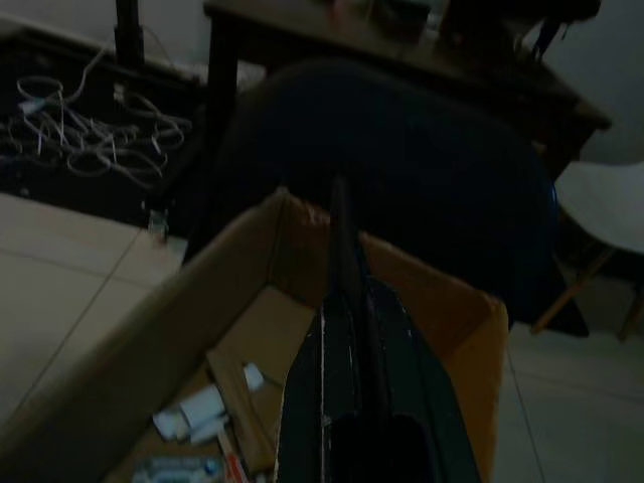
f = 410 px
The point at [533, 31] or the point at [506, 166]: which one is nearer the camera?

the point at [506, 166]

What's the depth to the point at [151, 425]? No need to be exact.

416 millimetres

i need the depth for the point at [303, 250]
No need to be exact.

519 millimetres

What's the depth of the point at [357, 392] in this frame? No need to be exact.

68 millimetres

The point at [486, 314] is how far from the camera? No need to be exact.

456 millimetres

